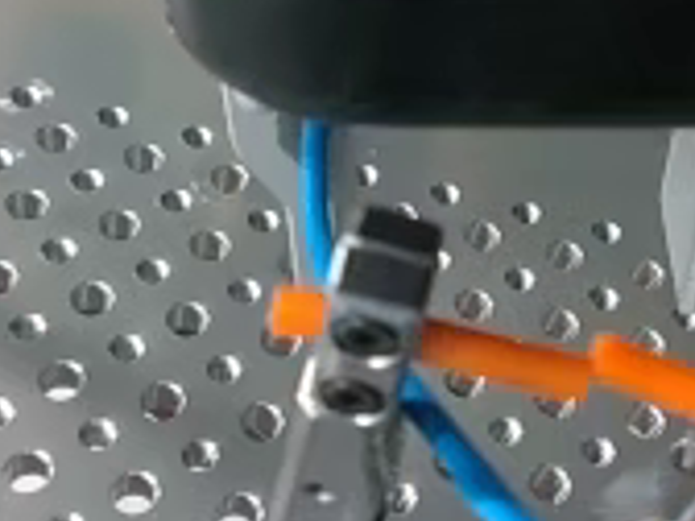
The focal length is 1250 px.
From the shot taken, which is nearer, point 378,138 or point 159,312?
point 159,312

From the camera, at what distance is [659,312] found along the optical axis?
11.24 inches

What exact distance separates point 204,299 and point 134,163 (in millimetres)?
42

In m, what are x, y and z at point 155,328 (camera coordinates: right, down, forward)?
(-0.040, 0.014, 0.263)

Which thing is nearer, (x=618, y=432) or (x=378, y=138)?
(x=618, y=432)

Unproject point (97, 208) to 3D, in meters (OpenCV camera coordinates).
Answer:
(-0.055, -0.011, 0.278)

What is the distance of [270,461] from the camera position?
251 millimetres

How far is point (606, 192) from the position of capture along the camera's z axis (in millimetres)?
305

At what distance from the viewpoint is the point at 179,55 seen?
1.016 ft

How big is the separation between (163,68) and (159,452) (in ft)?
0.336

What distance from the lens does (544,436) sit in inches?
10.33

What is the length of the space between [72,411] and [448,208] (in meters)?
0.098

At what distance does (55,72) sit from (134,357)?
78 millimetres

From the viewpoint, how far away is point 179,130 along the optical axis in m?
0.296

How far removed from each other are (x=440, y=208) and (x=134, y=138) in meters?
0.073

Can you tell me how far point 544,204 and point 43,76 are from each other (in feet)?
0.401

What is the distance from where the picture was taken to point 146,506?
0.244 m

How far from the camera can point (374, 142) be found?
301mm

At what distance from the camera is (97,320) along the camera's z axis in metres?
0.263

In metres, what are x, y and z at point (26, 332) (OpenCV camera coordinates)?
(-0.065, 0.015, 0.261)
